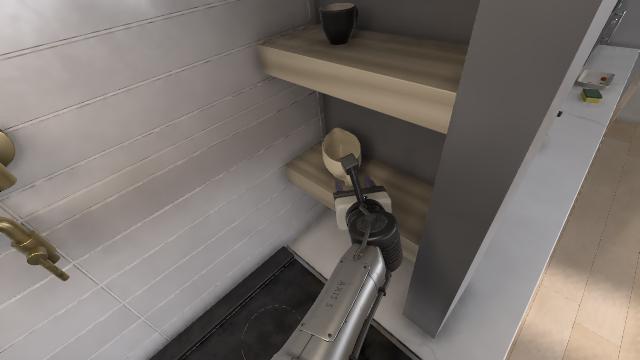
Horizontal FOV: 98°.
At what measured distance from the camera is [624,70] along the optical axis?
1.638 metres

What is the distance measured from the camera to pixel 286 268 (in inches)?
33.93

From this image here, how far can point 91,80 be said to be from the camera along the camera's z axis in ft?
1.304

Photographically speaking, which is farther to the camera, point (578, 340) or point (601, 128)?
point (578, 340)

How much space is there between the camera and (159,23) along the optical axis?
42.7cm

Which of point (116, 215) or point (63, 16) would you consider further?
point (116, 215)

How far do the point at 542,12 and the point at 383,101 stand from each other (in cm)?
19.8

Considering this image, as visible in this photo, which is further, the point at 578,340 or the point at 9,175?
the point at 578,340

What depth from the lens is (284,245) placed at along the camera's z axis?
92.7 centimetres

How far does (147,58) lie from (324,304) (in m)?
0.444

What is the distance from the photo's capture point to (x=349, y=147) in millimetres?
739

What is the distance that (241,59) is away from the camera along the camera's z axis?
1.791ft

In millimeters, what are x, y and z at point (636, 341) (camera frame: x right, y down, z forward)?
(1624, 829, 1435)

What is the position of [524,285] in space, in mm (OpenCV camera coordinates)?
(561, 289, 767)

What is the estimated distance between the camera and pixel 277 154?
0.726 m

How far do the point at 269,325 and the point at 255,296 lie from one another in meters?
0.096

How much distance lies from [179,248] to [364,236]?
18.07 inches

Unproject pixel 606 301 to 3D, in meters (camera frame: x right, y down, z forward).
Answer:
(1.628, 0.690, 1.589)

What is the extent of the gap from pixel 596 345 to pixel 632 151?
80.14 inches

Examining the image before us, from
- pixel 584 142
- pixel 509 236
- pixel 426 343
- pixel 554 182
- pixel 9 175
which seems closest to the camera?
pixel 9 175

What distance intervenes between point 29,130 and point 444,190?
1.909 ft

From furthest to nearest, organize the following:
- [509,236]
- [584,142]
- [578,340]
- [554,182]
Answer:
[578,340] → [584,142] → [554,182] → [509,236]

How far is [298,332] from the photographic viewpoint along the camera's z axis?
0.973 ft
